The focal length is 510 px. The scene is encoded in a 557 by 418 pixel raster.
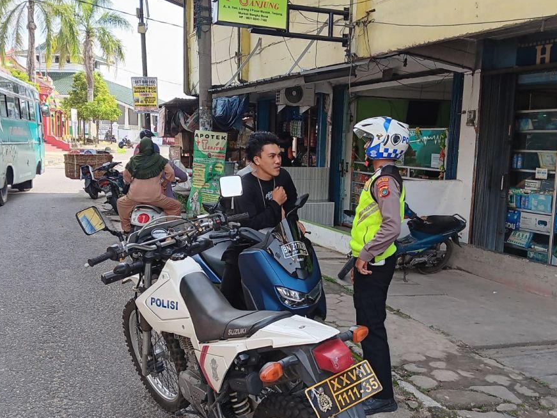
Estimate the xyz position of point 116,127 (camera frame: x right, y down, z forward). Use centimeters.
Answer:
(-1935, -974, 6130)

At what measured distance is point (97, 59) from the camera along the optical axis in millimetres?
38336

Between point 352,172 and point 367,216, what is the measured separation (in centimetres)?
688

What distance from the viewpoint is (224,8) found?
6.87 meters

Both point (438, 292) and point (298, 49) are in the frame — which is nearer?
point (438, 292)

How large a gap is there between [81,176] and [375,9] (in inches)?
387

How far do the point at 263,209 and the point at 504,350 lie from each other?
2.44m

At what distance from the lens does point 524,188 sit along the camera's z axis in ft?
21.3

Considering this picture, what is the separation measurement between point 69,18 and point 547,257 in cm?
2984

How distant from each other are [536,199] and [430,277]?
164 centimetres

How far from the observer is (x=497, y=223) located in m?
6.57

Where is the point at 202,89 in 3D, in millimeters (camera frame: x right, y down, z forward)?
(-1387, -2172, 9307)

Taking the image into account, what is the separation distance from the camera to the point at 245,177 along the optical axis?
367cm

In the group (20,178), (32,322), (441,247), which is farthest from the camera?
(20,178)

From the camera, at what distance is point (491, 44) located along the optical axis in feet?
20.8

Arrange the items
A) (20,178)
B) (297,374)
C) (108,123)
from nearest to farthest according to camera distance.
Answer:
(297,374) < (20,178) < (108,123)

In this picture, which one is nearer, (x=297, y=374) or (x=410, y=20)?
(x=297, y=374)

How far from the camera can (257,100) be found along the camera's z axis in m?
13.7

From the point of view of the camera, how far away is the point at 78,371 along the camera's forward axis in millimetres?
3828

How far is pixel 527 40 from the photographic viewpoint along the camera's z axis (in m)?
5.92

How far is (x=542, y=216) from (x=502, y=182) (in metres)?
0.63

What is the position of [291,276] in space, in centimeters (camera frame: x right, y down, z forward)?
(7, 33, 254)
